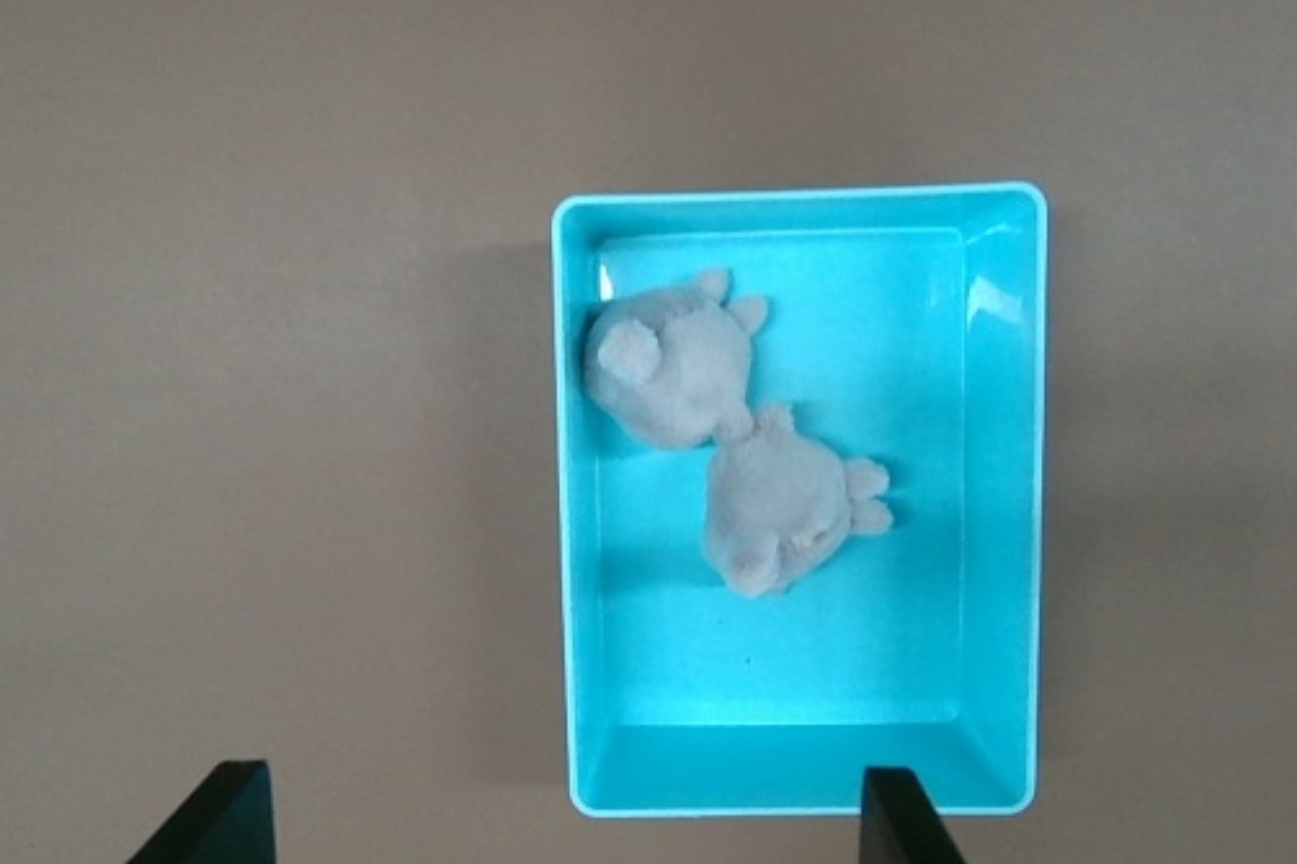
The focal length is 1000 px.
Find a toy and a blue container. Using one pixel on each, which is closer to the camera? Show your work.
Toy: pixel (669, 352), depth ≈ 52.6 cm
Blue container: pixel (715, 700), depth ≈ 62.2 cm
Depths: 52.6 < 62.2
Answer: toy
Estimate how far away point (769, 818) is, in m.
0.627
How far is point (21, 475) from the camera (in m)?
0.624
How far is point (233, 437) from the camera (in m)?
0.616
